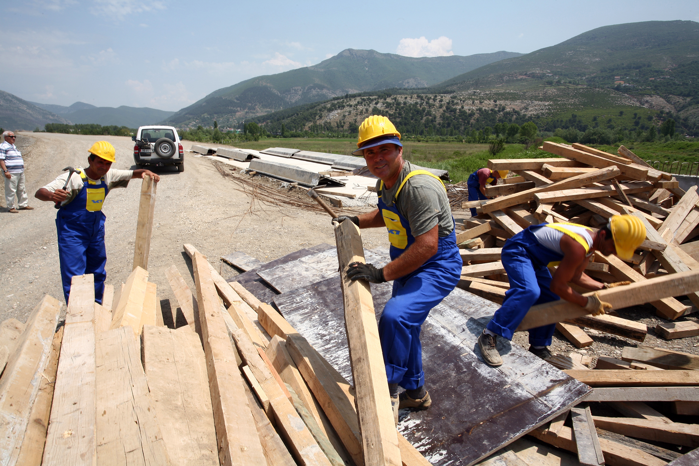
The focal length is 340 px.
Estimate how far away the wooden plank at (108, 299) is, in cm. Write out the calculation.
Edge pixels: (110, 284), (107, 309)
Actual size: about 25.2 cm
Size in pixels = sqrt((110 - 107)^2 + (309 - 284)^2) = 25 px
Depth = focal length * actual size / size in pixels = 340 * 25.2 / 25 = 342.7 cm
